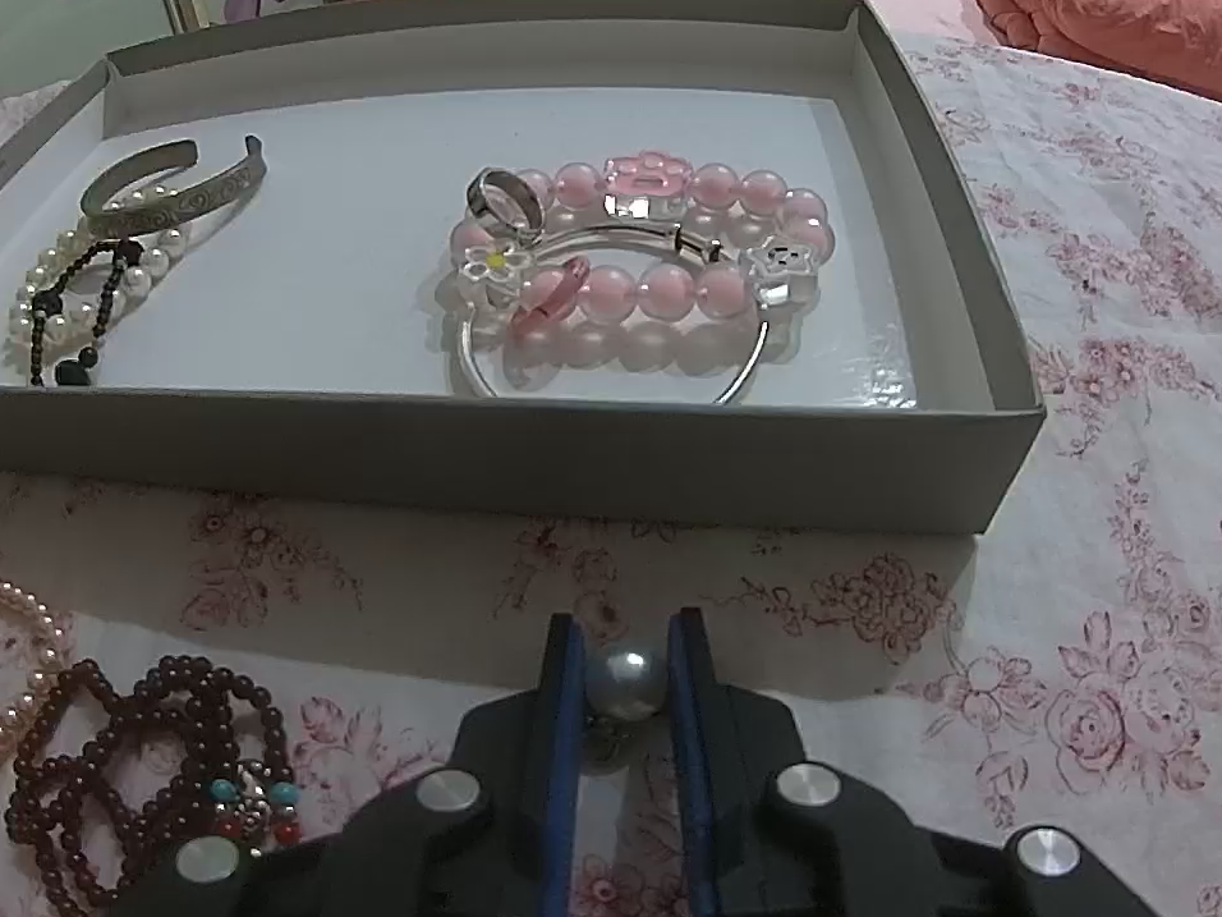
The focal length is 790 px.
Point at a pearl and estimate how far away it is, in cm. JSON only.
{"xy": [625, 674], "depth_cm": 11.6}
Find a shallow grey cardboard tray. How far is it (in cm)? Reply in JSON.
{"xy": [725, 466], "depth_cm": 12.6}
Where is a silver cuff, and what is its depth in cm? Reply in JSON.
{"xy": [106, 218], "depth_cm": 20.0}
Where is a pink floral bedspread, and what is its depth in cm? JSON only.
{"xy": [1207, 617], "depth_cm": 12.4}
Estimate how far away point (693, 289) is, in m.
0.17
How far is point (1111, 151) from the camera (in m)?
0.24
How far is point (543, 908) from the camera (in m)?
0.07
